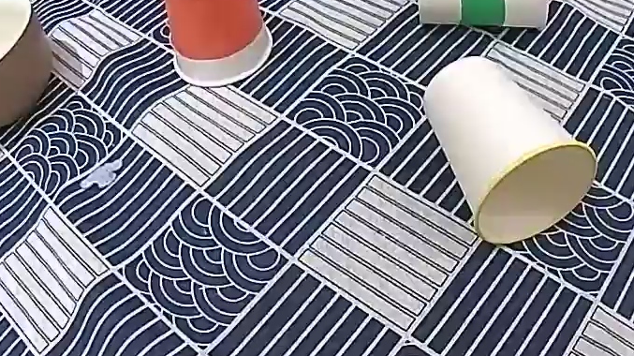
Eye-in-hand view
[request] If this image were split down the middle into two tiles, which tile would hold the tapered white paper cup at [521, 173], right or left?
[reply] right
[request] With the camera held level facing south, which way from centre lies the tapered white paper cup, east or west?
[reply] west
